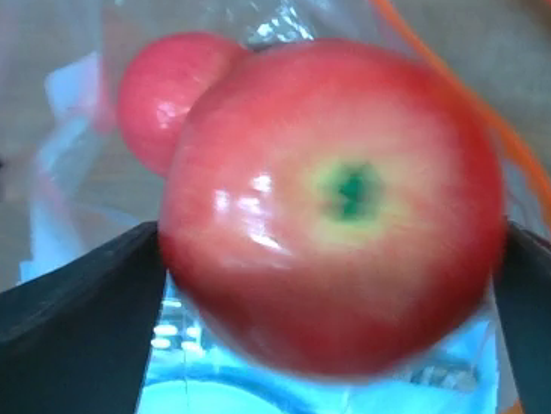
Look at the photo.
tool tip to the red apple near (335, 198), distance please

around 1.1 in

